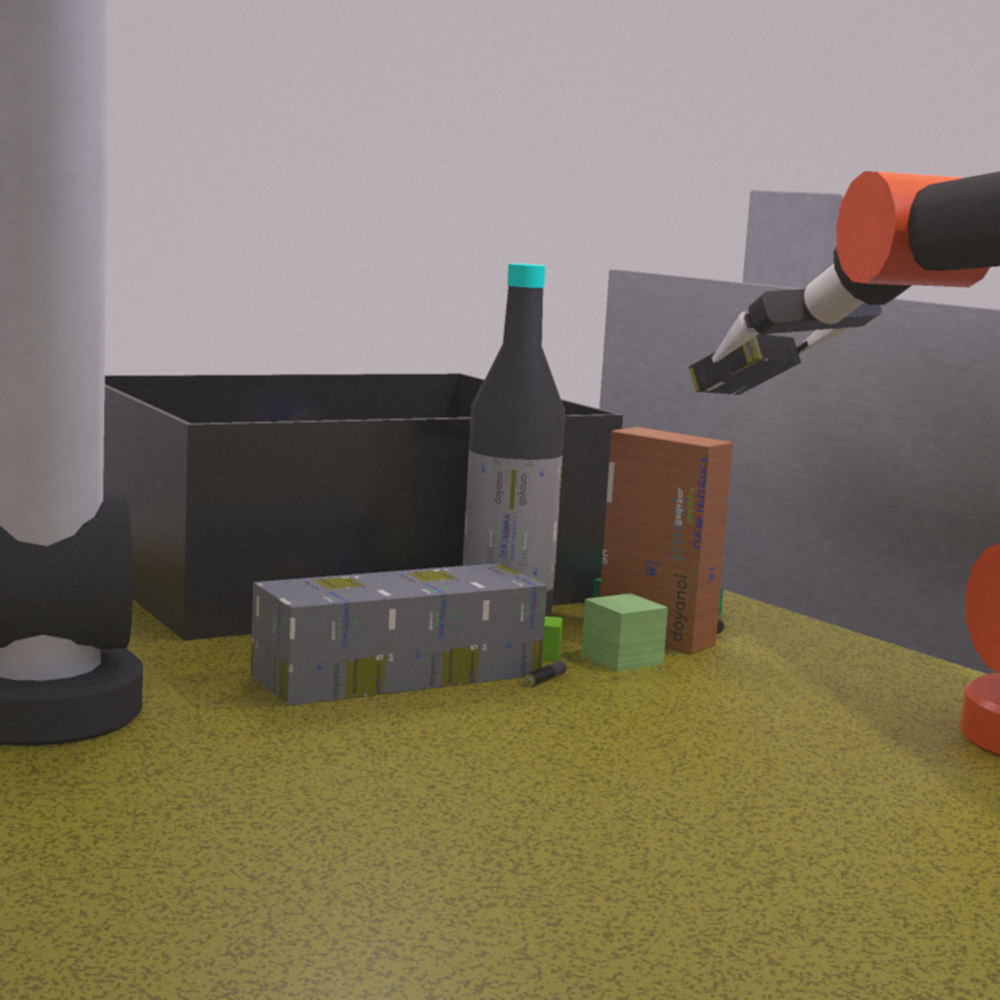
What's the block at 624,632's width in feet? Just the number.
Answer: 0.2
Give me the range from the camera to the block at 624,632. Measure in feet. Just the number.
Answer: 3.9
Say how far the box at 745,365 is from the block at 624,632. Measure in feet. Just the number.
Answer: 1.3
